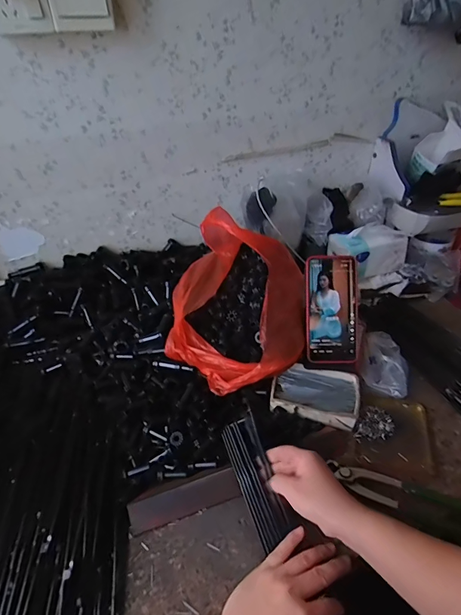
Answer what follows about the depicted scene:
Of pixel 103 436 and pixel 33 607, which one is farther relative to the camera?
pixel 103 436

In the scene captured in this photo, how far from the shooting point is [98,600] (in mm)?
391

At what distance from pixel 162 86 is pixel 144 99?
1.59 inches

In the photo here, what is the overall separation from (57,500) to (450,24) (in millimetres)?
1032

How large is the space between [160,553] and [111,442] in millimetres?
151

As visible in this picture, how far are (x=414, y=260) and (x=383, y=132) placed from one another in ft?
1.047

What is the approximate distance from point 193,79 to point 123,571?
75.9 cm

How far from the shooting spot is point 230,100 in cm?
71.7

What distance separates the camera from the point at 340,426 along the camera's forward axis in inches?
21.21

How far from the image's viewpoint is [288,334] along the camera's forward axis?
0.563m

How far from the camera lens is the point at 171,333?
0.571 m

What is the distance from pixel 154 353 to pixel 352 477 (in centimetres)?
33.2

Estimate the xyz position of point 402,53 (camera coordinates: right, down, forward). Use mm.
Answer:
(373, -551, 790)

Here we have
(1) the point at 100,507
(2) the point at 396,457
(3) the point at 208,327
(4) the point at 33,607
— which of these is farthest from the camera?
(3) the point at 208,327

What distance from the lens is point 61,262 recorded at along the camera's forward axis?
2.582ft

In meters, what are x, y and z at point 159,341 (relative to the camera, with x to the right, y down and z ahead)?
(-0.114, 0.054, 0.596)

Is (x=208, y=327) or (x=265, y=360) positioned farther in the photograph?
(x=208, y=327)

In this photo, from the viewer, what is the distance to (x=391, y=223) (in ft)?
2.850

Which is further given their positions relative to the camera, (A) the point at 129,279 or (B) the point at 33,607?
(A) the point at 129,279

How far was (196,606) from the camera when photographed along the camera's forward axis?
391 mm

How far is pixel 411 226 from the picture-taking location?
838 mm

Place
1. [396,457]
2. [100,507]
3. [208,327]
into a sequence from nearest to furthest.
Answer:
1. [100,507]
2. [396,457]
3. [208,327]

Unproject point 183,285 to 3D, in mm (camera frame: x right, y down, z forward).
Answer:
(-81, -39, 638)
